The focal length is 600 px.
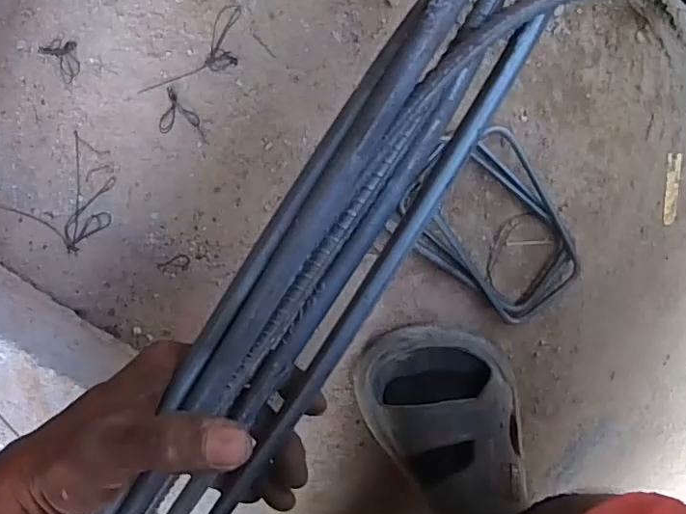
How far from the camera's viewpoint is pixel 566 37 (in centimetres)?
39.0

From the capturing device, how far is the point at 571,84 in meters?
0.401

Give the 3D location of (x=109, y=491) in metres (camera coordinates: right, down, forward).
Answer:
(-0.083, 0.084, 0.191)

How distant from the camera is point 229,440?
182mm

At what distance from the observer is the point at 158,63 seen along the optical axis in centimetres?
35.6

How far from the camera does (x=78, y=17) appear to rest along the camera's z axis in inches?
13.28

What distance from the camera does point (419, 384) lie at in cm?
44.3

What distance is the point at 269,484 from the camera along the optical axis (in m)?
0.267

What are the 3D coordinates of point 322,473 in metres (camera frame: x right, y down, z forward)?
(-0.017, 0.183, 0.481)

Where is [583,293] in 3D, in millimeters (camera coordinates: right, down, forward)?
(196, 29, 457)

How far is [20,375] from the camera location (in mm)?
325

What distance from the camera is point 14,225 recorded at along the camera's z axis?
373 millimetres
